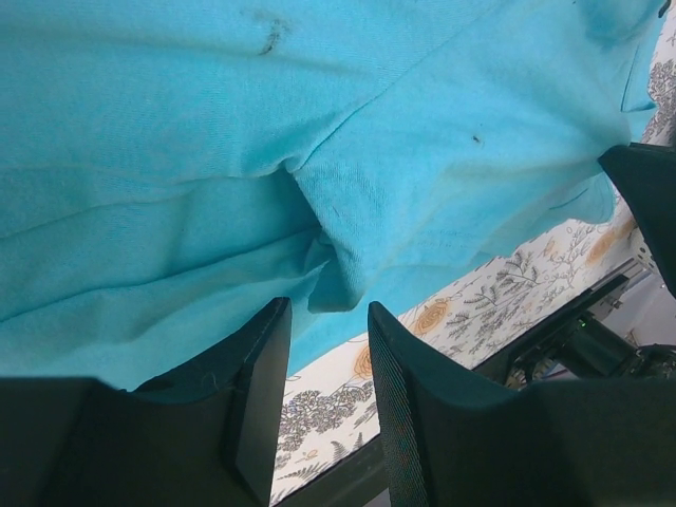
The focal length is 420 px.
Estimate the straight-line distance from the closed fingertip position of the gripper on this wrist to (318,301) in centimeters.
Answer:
1.2

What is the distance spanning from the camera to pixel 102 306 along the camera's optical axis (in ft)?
0.426

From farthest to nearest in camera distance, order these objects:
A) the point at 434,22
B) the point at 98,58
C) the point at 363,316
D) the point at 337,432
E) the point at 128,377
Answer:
the point at 337,432
the point at 363,316
the point at 128,377
the point at 434,22
the point at 98,58

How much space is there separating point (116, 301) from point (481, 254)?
0.658 ft

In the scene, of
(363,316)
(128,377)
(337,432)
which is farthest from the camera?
(337,432)

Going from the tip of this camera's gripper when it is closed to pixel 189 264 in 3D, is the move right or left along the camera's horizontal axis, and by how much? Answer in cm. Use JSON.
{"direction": "left", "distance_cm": 4.7}

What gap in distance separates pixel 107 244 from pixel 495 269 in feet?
0.797

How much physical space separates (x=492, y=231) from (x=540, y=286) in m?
0.155

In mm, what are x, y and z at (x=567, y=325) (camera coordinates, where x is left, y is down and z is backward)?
(-252, 72, -435)

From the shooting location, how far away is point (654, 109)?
260 mm

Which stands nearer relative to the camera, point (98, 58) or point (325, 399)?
point (98, 58)

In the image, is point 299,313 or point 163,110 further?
point 299,313

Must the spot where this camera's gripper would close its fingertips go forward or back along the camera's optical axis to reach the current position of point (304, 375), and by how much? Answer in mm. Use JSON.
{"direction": "forward", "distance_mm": 78}

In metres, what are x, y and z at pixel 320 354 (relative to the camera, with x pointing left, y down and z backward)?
(0.005, 0.049, -0.210)

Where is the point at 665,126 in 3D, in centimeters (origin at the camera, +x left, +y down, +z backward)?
(-25.4, -9.9, -31.0)

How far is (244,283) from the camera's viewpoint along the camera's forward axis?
0.157m

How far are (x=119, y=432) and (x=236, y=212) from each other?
11.2 cm

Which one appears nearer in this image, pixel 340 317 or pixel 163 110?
pixel 163 110

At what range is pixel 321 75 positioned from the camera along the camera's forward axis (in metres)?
0.123

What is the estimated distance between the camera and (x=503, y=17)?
0.151 meters

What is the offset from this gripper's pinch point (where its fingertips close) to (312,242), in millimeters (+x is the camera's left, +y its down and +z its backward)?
(6, -24, -16)

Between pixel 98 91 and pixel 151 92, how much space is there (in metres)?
0.012

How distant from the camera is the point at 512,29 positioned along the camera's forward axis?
0.157 m

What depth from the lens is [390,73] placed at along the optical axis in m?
0.137

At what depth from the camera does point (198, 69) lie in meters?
0.106

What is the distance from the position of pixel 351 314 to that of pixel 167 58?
14.0cm

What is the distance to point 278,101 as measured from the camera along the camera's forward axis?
4.75 inches
